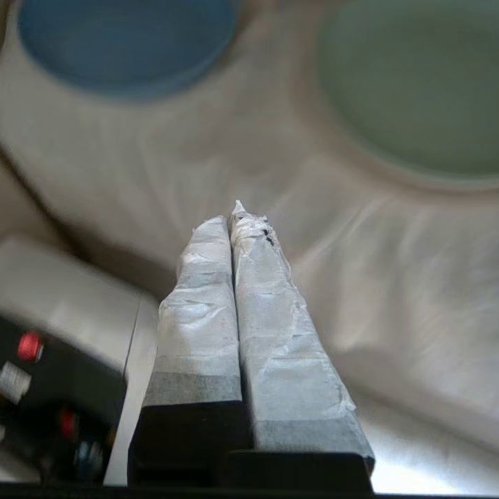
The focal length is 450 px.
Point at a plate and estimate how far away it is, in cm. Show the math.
Position in the image: (125, 41)
Edges: (23, 49), (226, 49)
Span in pixels = 226 - 23 = 203 px
True span ≈ 17.9 cm
Distance from the camera = focal length * true span / span in pixels = 450 * 17.9 / 203 = 39.7 cm
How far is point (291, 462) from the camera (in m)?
0.062
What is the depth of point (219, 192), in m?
0.364
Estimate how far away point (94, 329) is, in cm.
55.3
